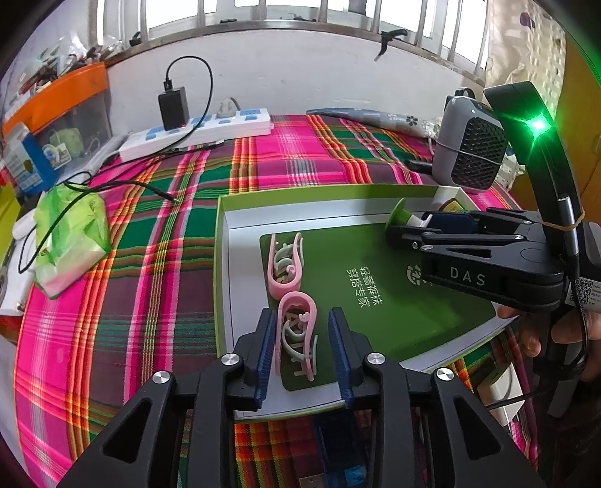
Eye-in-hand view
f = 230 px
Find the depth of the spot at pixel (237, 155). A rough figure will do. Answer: About 27 cm
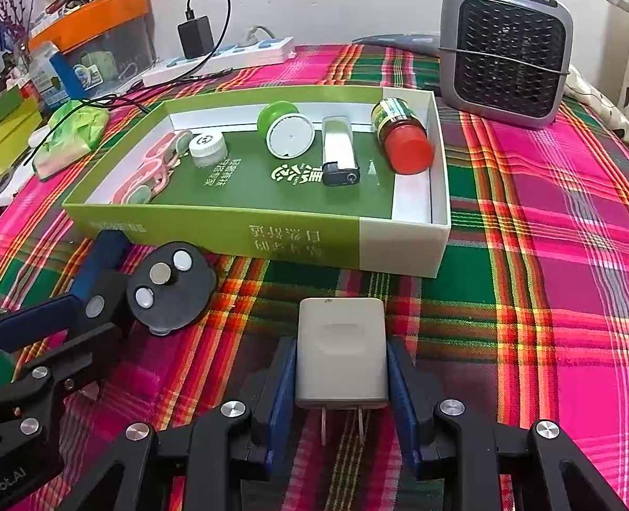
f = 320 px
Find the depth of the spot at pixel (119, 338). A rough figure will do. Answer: About 12 cm
